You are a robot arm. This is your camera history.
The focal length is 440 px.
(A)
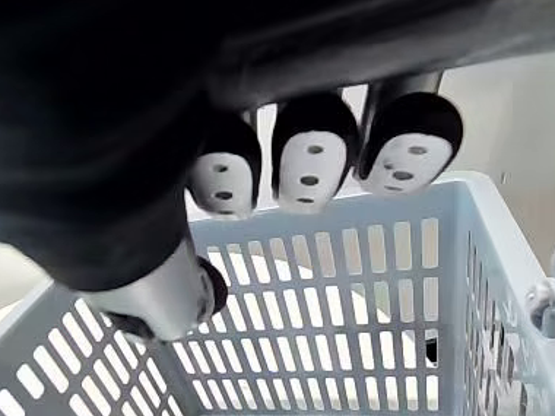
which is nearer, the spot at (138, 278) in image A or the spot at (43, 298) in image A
The spot at (138, 278) in image A.
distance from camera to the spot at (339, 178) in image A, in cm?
10.1 cm.
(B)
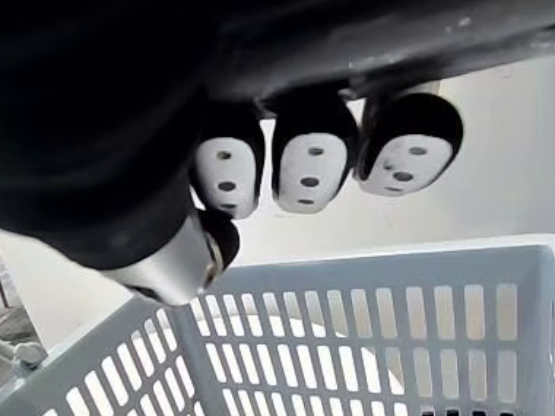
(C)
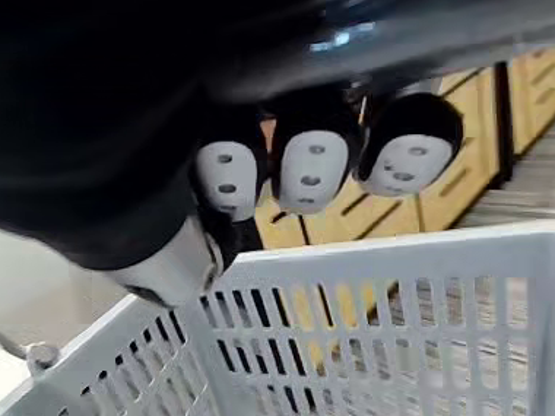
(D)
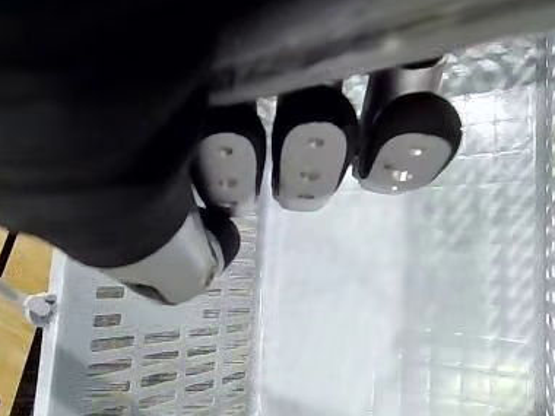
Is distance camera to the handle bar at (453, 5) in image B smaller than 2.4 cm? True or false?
False.
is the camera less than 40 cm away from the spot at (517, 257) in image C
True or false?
True.
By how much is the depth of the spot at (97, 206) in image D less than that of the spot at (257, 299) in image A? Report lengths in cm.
24.2 cm.
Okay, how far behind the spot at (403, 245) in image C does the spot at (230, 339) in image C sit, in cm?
5.9 cm.
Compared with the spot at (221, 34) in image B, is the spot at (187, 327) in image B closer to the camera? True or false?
False.
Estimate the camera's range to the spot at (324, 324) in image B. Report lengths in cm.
28.3 cm.
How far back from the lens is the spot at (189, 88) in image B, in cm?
6.1 cm.
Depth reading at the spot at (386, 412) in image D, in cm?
33.7 cm.
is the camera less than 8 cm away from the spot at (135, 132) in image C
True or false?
True.
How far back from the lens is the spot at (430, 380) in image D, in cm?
33.1 cm.
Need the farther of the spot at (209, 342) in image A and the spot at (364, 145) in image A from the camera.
The spot at (209, 342) in image A.
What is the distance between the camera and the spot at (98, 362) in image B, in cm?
24.8 cm.
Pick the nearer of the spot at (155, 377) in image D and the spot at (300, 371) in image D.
The spot at (155, 377) in image D.
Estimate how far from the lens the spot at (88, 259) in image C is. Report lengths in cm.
7.4 cm.
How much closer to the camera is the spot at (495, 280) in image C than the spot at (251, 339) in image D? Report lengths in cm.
11.8 cm.
